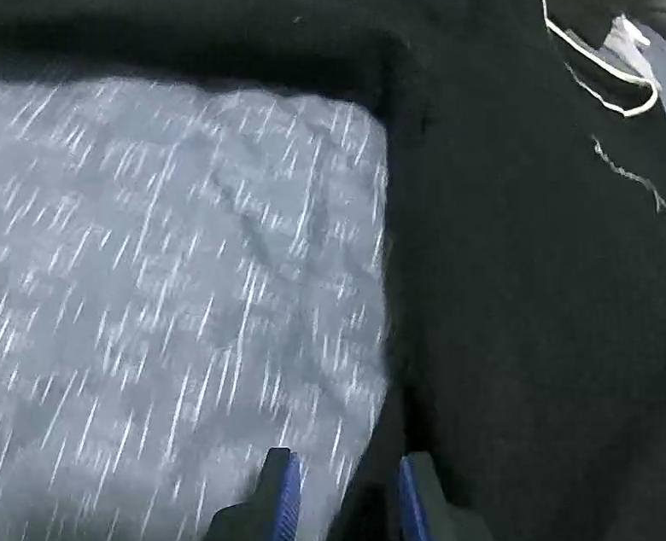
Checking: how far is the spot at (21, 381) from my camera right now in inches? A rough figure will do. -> 4 inches
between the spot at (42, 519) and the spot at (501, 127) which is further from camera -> The spot at (501, 127)
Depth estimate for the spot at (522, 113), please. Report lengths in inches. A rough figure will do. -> 11 inches
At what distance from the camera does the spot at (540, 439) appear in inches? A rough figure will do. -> 6 inches
